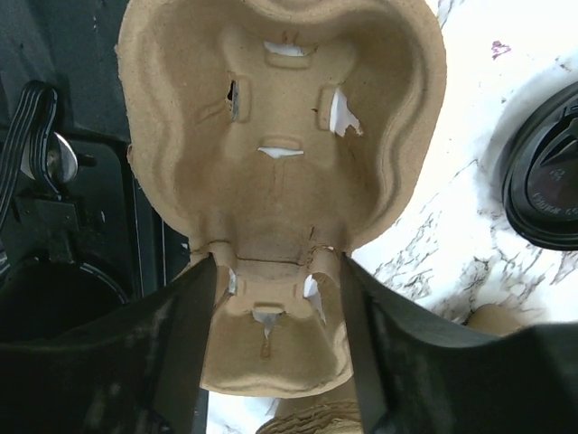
[request] Which one is deeper in the image, the surface at (359,150) or the surface at (437,414)?
1. the surface at (437,414)
2. the surface at (359,150)
[reply] 2
[request] what is the distance from camera to the surface at (10,247) minus the distance to the surface at (300,136)
1. 29 mm
2. 44 mm
[reply] 1
[request] Is it more than 81 mm from the camera to the surface at (517,188)?
1. Yes
2. No
[reply] 1
